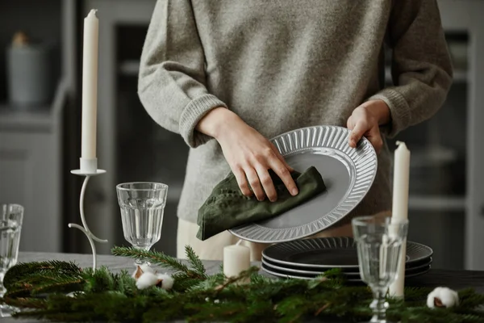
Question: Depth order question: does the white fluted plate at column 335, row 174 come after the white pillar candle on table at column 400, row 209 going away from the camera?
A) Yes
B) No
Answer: A

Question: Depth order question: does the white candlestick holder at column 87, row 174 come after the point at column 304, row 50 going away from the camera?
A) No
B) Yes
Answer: A

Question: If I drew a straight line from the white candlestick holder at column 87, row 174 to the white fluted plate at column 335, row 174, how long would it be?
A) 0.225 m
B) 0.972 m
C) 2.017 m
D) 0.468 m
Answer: D

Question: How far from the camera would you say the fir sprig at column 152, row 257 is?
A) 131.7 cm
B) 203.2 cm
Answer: B

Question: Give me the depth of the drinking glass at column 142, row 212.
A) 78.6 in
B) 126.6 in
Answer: A

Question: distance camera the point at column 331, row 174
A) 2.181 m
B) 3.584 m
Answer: A

